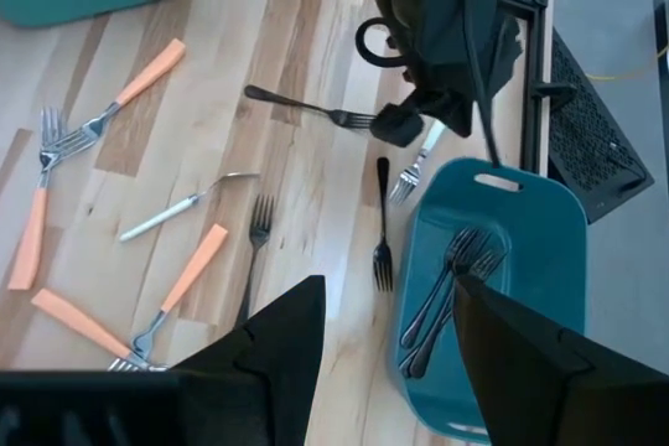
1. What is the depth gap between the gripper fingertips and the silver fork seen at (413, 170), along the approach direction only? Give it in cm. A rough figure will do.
About 43 cm.
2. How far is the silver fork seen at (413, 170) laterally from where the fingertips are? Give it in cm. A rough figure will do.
Right by 7 cm.
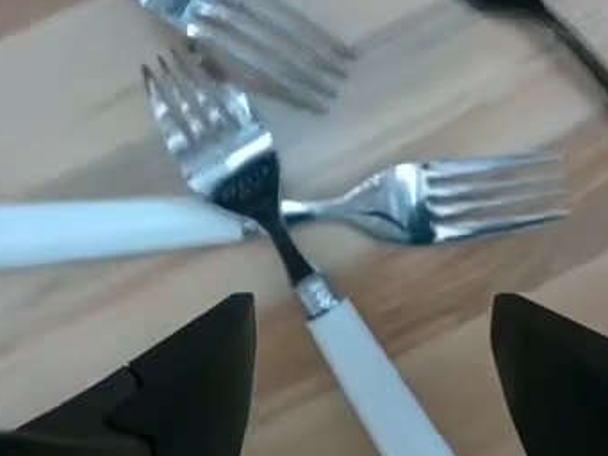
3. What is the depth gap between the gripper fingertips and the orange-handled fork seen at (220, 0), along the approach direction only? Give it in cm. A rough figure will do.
About 8 cm.
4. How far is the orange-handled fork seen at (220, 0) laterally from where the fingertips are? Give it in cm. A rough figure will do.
Left by 4 cm.
